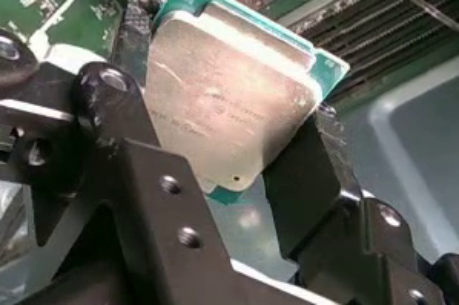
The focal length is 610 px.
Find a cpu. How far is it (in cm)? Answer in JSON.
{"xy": [237, 91], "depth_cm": 14.3}
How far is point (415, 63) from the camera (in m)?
0.27
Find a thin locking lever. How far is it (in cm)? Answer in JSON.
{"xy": [424, 8], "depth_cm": 25.5}
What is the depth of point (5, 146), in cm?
10.6
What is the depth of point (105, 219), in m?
0.09
